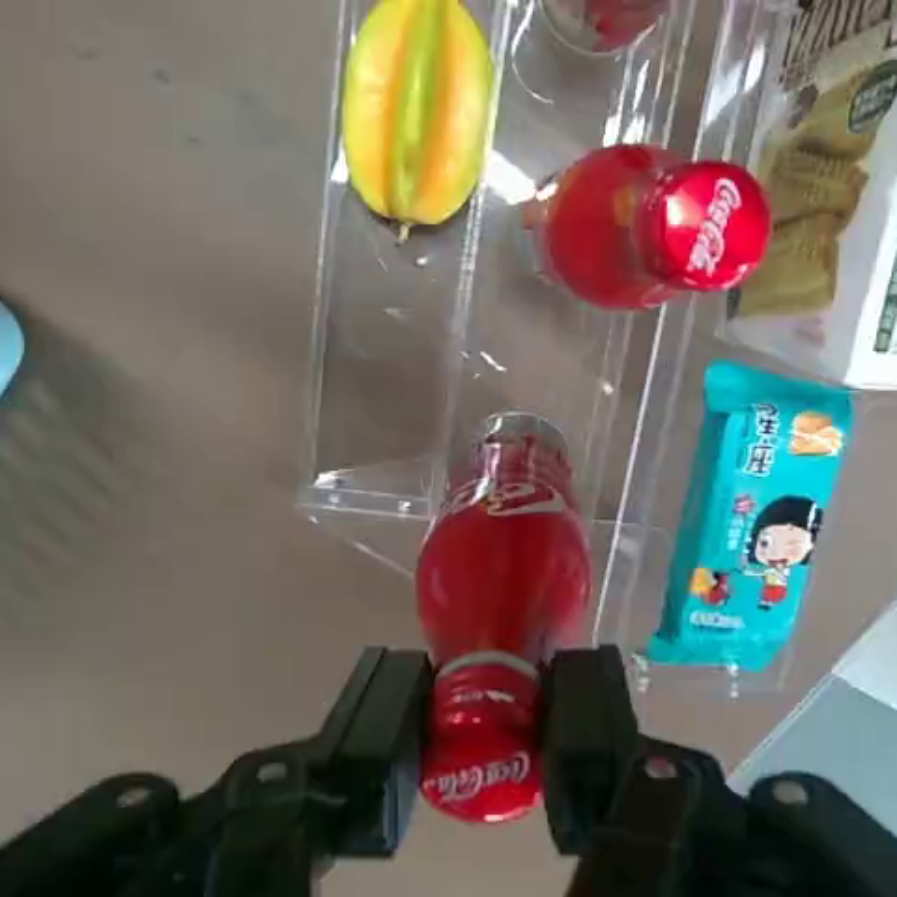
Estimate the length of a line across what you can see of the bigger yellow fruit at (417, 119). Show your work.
Real span ≈ 6.8 cm
Endpoints: (341, 119), (488, 119)
Span in the image = 488 − 341 = 147 px
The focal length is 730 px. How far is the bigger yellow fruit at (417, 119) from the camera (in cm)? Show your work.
Distance = focal length × real span ÷ span in the image = 730 × 6.8 ÷ 147 = 33.8 cm
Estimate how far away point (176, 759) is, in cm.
46.7
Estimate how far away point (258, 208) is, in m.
0.382
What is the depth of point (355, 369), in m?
0.413
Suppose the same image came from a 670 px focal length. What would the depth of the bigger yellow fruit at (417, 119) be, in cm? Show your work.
Distance = focal length × real span ÷ span in the image = 670 × 6.8 ÷ 147 = 31.0 cm
